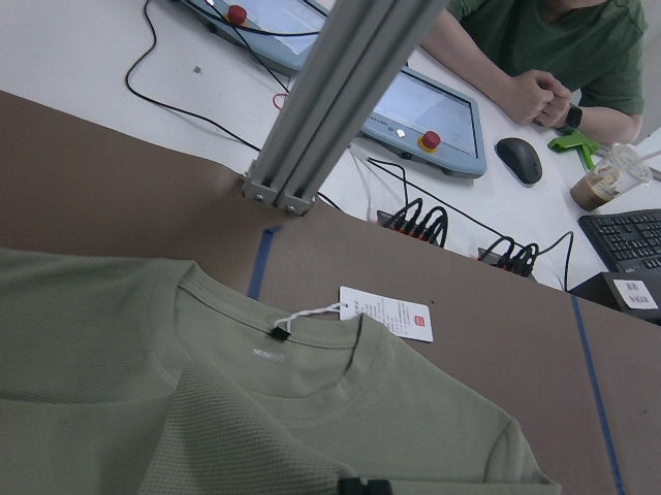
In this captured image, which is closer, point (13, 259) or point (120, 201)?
point (13, 259)

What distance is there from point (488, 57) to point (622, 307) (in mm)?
628

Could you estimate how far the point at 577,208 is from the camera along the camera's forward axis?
0.956 m

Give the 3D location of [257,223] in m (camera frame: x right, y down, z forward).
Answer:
(-0.069, -0.026, 0.453)

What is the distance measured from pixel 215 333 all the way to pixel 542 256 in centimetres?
62.6

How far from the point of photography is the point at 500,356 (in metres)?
0.497

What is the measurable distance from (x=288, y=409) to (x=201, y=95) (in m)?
0.479

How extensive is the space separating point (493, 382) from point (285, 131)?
12.27 inches

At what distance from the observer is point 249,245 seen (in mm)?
436

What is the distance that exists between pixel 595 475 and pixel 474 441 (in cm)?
14.6

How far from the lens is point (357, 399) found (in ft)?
1.307

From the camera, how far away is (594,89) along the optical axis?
108.4 centimetres

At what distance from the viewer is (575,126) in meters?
1.048

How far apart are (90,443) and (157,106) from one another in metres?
0.454

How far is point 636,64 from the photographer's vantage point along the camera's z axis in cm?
102.1

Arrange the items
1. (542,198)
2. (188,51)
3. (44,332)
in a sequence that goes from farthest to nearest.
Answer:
(542,198) → (188,51) → (44,332)

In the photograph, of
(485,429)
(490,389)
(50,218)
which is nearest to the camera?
(50,218)

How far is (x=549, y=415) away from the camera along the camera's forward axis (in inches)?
19.02

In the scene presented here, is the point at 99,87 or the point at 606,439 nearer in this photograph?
the point at 606,439

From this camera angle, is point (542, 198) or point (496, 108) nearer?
point (542, 198)

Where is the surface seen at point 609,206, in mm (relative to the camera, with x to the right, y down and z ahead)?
(583, -91, 1003)

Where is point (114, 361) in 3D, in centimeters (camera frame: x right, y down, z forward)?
(-15.1, 7.7, 33.4)

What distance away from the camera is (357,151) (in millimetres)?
753
